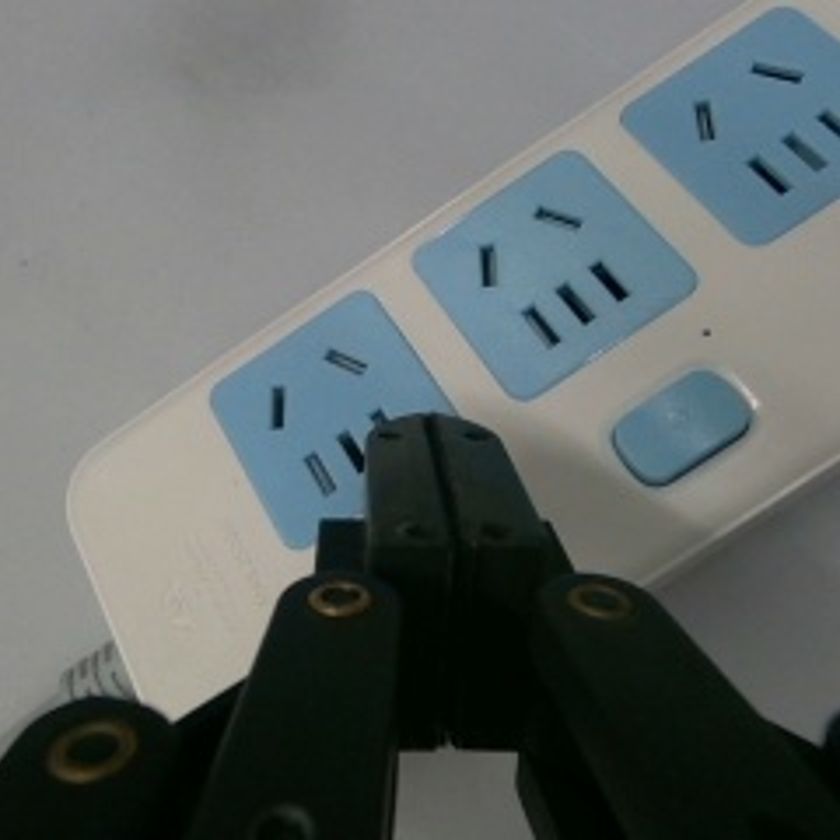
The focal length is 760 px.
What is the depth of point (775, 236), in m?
0.113
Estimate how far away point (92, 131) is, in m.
0.202
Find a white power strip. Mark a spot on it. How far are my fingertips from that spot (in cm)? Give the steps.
Where the fingertips would meet: at (409, 464), depth: about 11.2 cm
White power strip: at (768, 253), depth: about 11.3 cm
Ahead = object depth - fingertip depth = 11.3 - 11.2 = 0.1 cm
Right of the fingertips: about 5.4 cm
Down from the fingertips: about -3.1 cm
Total distance = sqrt(ahead^2 + right^2 + down^2) = sqrt(0.1^2 + 5.4^2 + (-3.1)^2) = 6.2 cm
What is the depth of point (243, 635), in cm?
11.7
